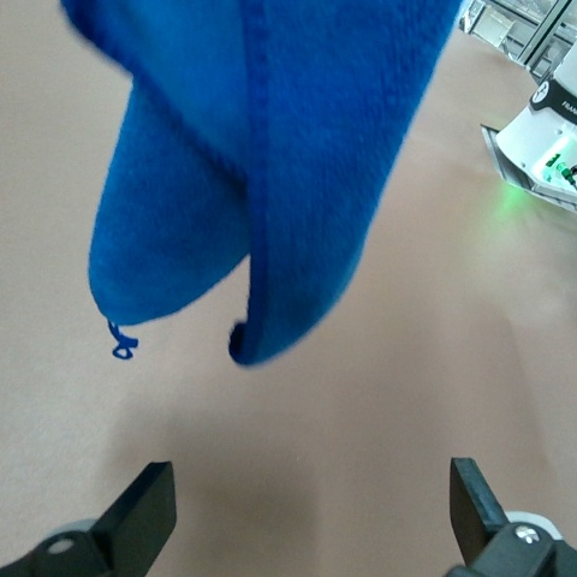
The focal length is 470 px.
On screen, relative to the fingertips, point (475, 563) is lower.
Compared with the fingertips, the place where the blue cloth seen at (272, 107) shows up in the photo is higher.
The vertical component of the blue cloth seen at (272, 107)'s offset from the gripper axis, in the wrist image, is 11 centimetres up.
